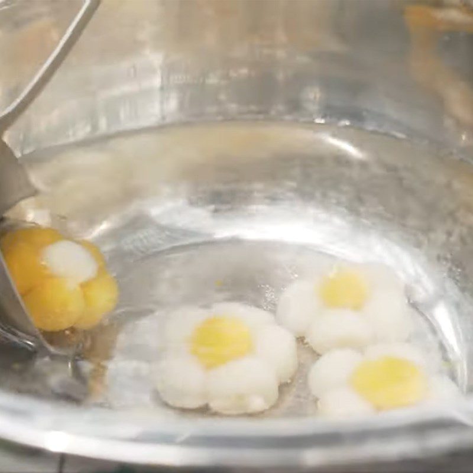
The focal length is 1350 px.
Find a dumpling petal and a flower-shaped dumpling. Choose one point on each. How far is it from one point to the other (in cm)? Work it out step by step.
Dumpling petal: pixel (242, 386), depth ≈ 46.1 cm
Flower-shaped dumpling: pixel (377, 381), depth ≈ 43.8 cm
Difference across the image ≈ 4.4 cm
Depth difference = 46.1 - 43.8 = 2.3 cm
Total distance = √(difference across the image² + depth difference²) = √(4.4² + 2.3²) = 5.0 cm
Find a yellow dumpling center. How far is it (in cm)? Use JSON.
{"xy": [389, 382], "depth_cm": 43.9}
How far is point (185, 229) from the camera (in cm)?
56.8
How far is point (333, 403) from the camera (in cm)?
45.0
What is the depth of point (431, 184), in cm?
56.1
